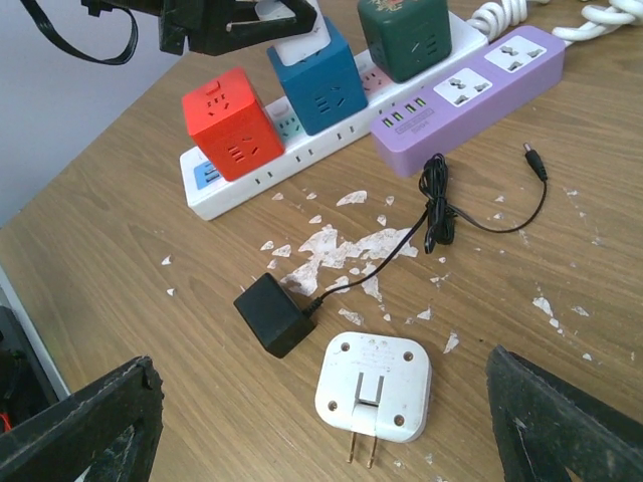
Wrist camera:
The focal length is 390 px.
The estimated length of the black adapter located at [277, 321] is 5 cm.
The estimated width of the block located at [231, 128] is 6 cm.
Of the white plug located at [374, 387] and the block located at [231, 128], the shallower in depth is the white plug.
The estimated width of the black adapter located at [277, 321] is 3 cm.
As far as I can tell, the black adapter located at [277, 321] is 26 cm from the camera.
In the real scene, the white plug located at [374, 387] and the black adapter located at [277, 321] are separated by 8 cm, point to point.
